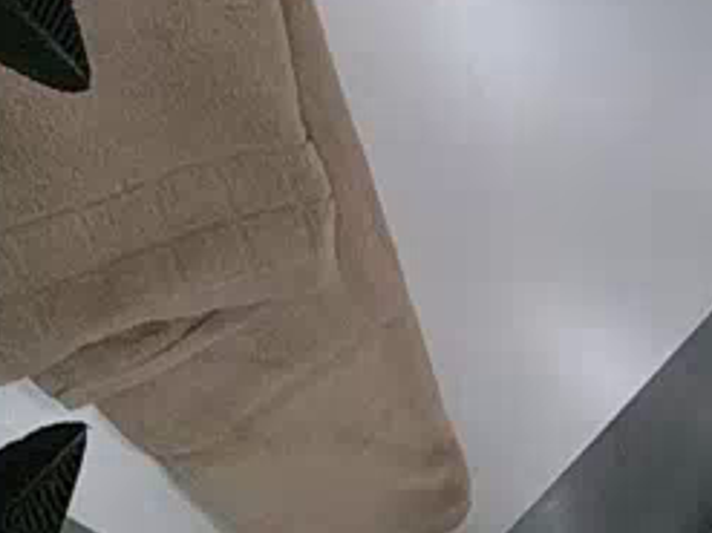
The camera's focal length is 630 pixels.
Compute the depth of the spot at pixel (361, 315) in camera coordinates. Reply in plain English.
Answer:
The depth of the spot at pixel (361, 315) is 365 mm.
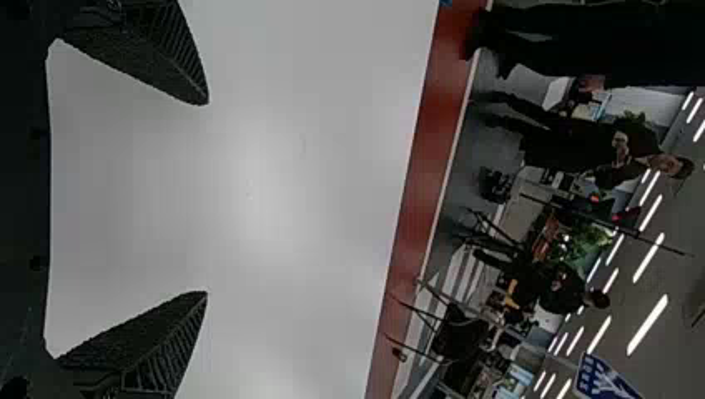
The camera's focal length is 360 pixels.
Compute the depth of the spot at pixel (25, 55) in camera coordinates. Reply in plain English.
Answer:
The depth of the spot at pixel (25, 55) is 87 mm.
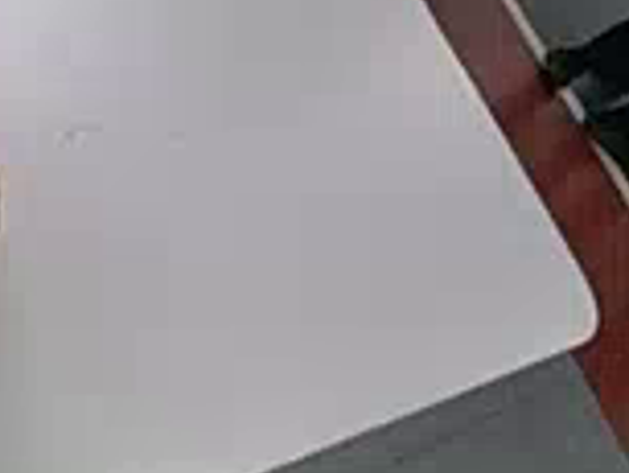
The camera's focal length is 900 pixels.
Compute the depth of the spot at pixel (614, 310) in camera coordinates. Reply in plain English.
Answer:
The depth of the spot at pixel (614, 310) is 2518 mm.
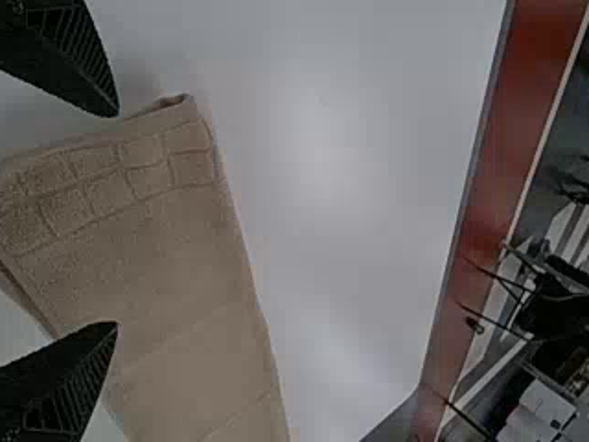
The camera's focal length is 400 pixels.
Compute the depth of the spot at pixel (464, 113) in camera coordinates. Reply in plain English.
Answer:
The depth of the spot at pixel (464, 113) is 511 mm.
